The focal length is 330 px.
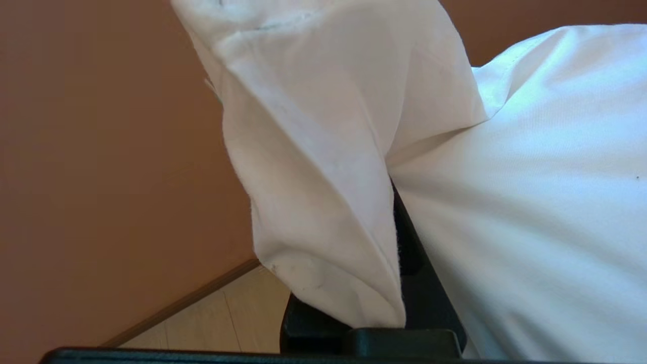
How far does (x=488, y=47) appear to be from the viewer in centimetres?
83.1

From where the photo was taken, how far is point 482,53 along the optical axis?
32.83 inches
